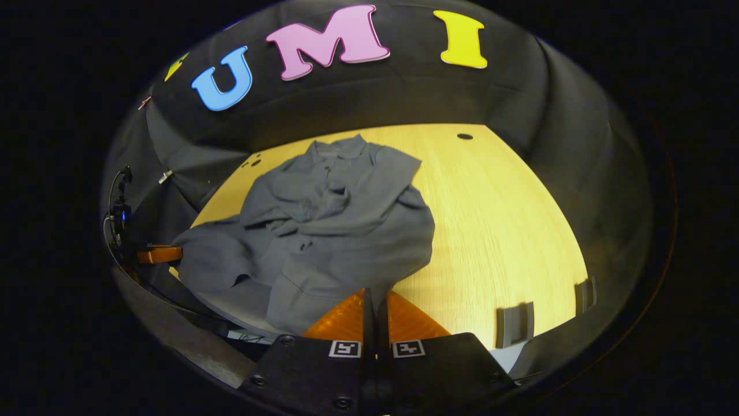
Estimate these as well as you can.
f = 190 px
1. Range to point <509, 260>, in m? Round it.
0.22 m
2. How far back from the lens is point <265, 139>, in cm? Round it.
70 cm
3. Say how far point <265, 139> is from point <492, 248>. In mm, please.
935 mm
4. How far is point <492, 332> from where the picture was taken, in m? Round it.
0.15 m
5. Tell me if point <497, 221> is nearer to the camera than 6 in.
No
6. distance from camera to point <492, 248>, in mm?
242 mm
